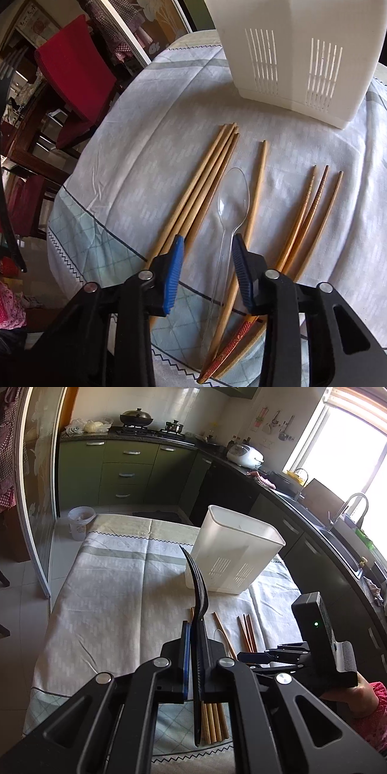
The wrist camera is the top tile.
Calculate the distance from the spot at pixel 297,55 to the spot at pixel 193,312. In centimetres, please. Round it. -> 24 centimetres
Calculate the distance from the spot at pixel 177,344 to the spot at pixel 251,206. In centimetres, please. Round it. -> 16 centimetres
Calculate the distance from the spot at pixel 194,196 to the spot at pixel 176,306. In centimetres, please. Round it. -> 11 centimetres
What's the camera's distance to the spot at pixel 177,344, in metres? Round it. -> 0.14 metres
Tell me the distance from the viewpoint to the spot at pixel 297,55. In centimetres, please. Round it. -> 10 centimetres
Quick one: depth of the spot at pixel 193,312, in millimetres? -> 146 millimetres
